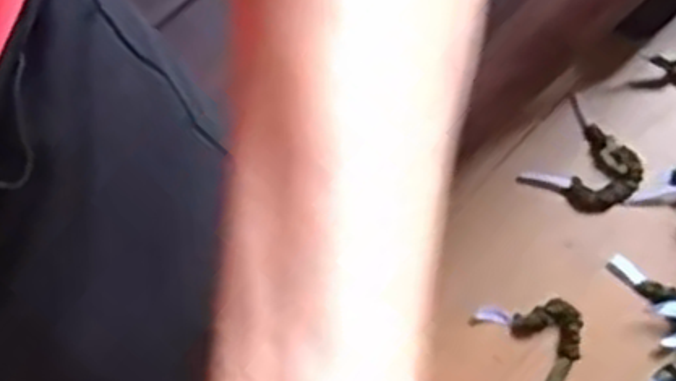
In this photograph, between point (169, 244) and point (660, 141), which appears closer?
point (169, 244)

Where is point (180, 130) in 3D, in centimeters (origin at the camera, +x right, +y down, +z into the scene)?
(-6.5, -2.5, 44.9)

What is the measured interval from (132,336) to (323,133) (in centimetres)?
18.2

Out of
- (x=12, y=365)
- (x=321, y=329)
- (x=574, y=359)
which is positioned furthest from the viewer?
(x=574, y=359)

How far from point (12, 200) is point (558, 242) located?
61.7 centimetres

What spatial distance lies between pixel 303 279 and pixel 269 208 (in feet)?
0.07

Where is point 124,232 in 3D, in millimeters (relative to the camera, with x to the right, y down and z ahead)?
(-83, 16, 421)

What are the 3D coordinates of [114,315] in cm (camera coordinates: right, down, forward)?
(-8.6, 4.8, 41.5)

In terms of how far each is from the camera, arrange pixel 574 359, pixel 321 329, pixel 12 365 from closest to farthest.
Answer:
pixel 321 329 < pixel 12 365 < pixel 574 359

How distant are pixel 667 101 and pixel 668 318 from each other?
0.20 m

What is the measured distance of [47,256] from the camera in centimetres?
41.4

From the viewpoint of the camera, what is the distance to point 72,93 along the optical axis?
42.3 cm

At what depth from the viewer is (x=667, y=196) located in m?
0.95

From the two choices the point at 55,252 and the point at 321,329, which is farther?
the point at 55,252

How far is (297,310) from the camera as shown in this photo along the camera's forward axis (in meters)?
0.26

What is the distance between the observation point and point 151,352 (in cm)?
41.4

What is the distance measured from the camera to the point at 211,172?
448mm

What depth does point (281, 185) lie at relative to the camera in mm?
267

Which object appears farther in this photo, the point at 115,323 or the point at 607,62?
the point at 607,62

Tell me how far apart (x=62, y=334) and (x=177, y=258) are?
5.2 centimetres

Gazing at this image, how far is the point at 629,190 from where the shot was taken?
944mm

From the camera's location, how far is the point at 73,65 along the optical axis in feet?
1.40

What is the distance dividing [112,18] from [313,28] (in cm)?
19.4
